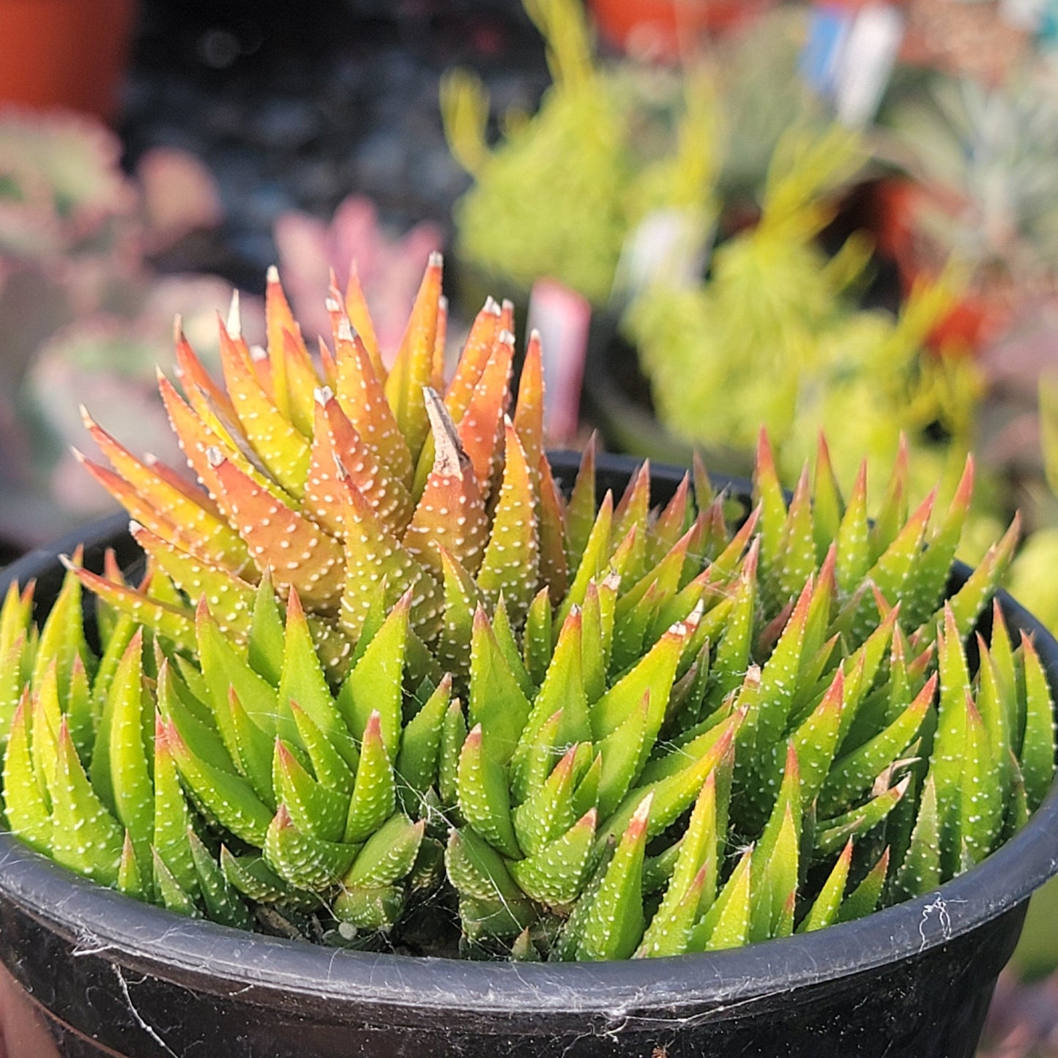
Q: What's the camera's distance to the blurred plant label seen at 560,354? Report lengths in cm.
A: 43.1
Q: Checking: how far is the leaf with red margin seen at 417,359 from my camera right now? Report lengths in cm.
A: 25.5
